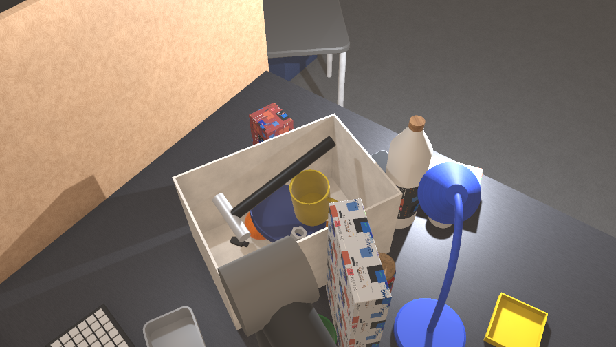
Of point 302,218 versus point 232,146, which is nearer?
point 302,218

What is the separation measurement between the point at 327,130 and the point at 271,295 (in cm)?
72.4

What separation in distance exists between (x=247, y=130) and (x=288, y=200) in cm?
33.5

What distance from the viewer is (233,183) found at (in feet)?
3.557

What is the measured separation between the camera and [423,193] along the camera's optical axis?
0.969 meters

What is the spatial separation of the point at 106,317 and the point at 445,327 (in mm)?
694

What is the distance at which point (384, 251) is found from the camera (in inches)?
43.41

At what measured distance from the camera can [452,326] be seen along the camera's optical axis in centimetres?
98.6

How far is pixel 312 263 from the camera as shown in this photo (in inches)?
37.99

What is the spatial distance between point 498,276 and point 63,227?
1.005 metres

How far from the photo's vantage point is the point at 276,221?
3.565 feet

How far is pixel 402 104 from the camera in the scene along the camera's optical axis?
2.408 metres

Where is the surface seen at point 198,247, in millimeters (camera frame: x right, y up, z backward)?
(-253, -171, -1127)

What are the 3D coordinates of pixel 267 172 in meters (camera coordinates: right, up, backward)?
(-0.094, 0.002, -1.116)

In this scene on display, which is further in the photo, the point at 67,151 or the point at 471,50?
the point at 471,50

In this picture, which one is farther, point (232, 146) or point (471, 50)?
point (471, 50)

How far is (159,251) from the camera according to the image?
1.127 metres
